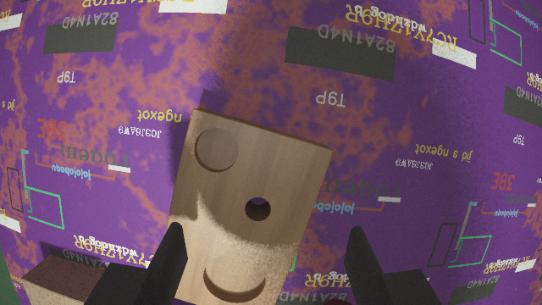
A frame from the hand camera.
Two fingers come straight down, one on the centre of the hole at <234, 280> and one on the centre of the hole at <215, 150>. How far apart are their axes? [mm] 80 millimetres
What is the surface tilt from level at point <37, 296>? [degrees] 0°
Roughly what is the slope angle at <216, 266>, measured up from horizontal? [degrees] 0°
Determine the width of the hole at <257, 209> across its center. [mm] 14 millimetres
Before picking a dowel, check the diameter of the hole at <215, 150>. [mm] 24 millimetres
